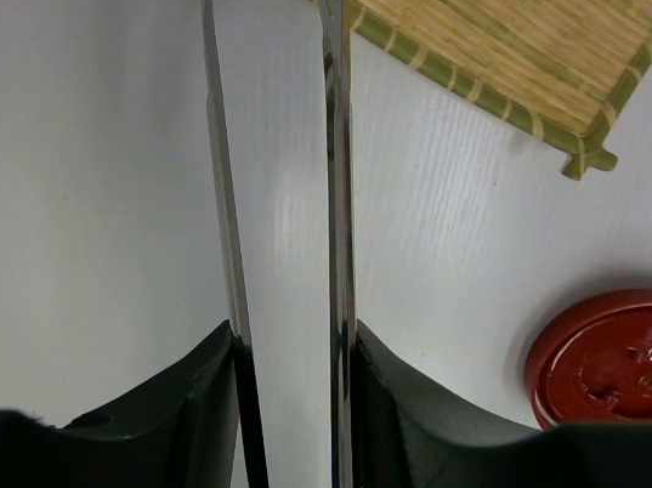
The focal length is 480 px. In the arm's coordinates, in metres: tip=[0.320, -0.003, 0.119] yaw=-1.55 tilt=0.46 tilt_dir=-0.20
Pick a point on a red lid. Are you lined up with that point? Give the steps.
Red lid: at (600, 362)
Where the gripper would land: (273, 224)
Offset right in the image ≈ 0.196 m
Offset up in the image ≈ -0.095 m
Image right, in the arm's axes = (cos(yaw), sin(yaw)) = (cos(-1.55), sin(-1.55)) = (0.021, -1.000)
Image up, in the arm's axes = (-sin(yaw), cos(yaw)) = (1.000, 0.021)
Move = offset right * image right + offset up * image up = 0.196 * (0.021, -1.000) + (-0.095) * (1.000, 0.021) = (-0.091, -0.198) m
New position = tip + move = (0.320, -0.003) + (-0.091, -0.198) = (0.229, -0.201) m
Length of the move = sqrt((-0.091)^2 + (-0.198)^2) = 0.218 m
Lined up (within 0.02 m)? 0.218 >= 0.02, so no
